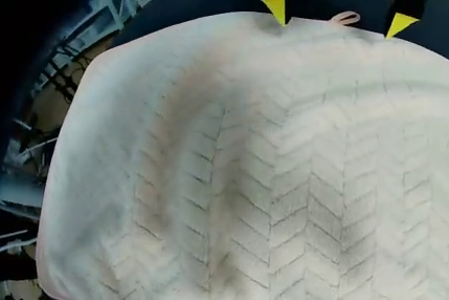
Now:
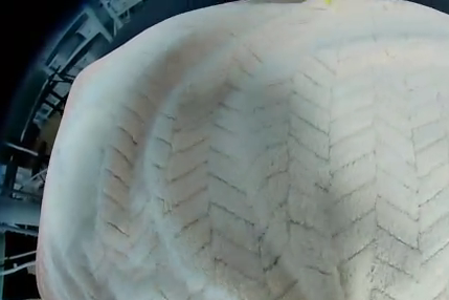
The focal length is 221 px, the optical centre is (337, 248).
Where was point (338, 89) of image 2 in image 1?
[352, 134]
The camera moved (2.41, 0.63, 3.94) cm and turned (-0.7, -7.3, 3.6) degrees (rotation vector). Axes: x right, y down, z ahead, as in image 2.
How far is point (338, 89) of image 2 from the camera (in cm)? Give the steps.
Match in image 1: (352, 134)
Lens distortion: too large to triangulate
Estimated depth ~ 10.7 cm
